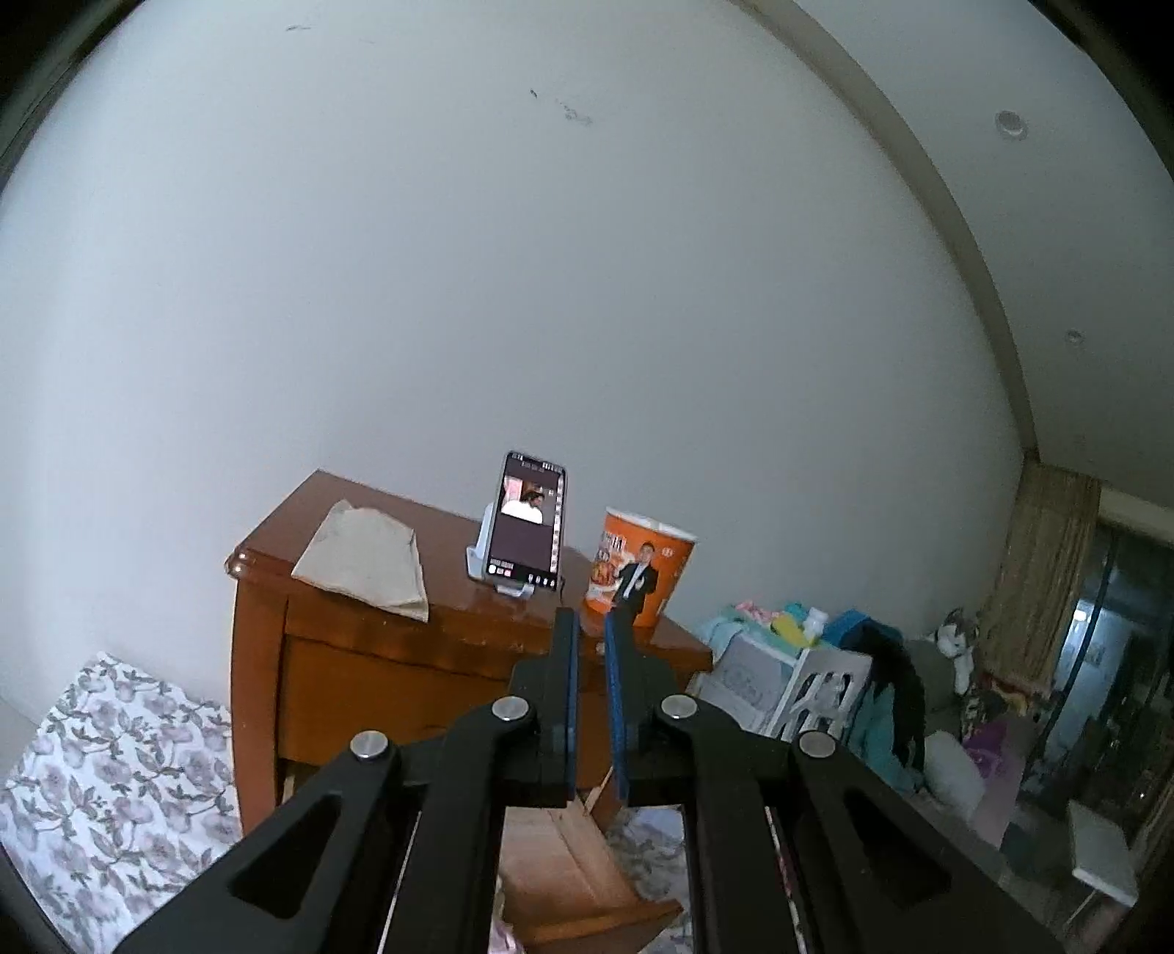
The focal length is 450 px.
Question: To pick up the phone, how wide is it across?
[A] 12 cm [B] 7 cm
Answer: B

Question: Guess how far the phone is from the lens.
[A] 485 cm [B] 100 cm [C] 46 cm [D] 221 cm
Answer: C

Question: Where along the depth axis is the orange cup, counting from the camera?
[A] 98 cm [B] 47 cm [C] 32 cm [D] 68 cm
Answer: B

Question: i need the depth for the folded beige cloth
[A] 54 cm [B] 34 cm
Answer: B

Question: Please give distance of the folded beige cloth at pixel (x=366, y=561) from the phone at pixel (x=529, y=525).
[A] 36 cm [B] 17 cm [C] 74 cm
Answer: B

